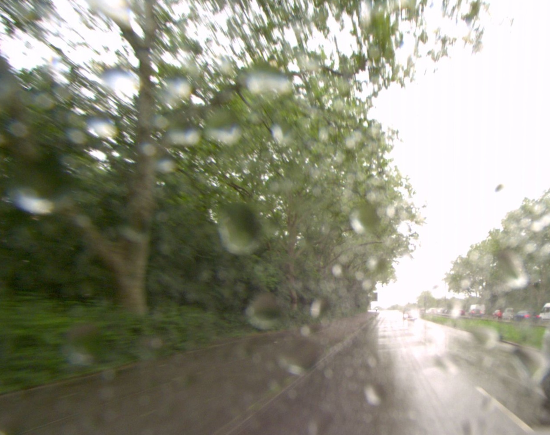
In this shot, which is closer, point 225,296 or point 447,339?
point 447,339

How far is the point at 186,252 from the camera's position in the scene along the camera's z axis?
17.3 metres

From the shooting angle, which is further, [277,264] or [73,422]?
[277,264]

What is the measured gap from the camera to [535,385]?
5815 mm

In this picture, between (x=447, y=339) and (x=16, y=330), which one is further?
(x=447, y=339)

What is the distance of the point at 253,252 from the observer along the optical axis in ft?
83.5

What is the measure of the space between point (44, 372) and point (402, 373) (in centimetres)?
729

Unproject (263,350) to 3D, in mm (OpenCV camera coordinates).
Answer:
(-434, 4798, 14648)

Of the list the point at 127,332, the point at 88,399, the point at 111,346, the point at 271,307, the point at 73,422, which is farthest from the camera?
the point at 271,307

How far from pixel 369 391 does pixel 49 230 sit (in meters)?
13.1

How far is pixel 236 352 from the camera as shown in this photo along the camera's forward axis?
45.8ft

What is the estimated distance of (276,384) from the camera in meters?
8.19

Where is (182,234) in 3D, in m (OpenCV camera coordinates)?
(-3.84, 0.90, 19.91)

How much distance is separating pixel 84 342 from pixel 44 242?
7.53 meters

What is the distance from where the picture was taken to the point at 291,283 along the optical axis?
94.7 ft

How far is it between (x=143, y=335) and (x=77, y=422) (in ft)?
17.7

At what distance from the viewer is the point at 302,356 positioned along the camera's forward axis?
502 inches

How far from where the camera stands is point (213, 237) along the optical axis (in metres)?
20.9

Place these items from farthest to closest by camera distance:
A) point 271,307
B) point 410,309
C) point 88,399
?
point 410,309 > point 271,307 > point 88,399

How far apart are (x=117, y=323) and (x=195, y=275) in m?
8.64

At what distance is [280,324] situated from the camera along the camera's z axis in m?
26.0

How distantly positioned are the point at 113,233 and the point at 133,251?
6.26m

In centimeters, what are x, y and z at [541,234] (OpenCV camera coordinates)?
(3423, 119, 4634)
